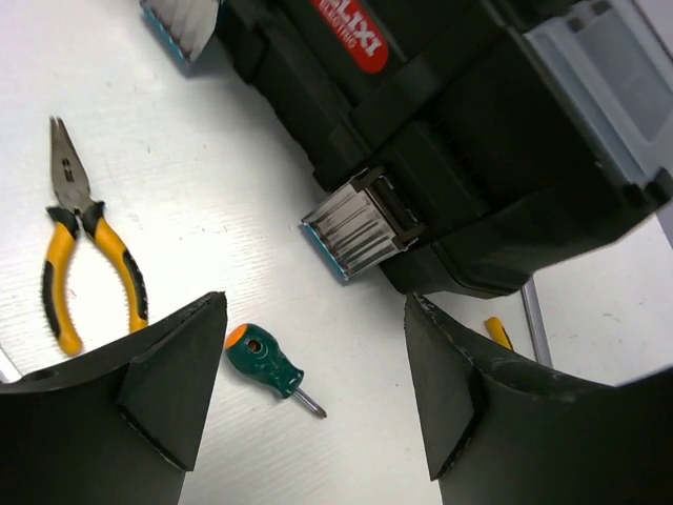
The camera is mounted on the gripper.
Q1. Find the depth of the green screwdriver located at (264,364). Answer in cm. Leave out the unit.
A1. 28.2

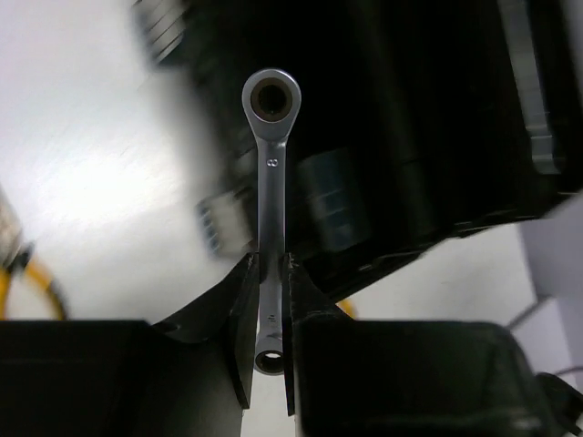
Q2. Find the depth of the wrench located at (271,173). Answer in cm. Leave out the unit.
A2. 12.9

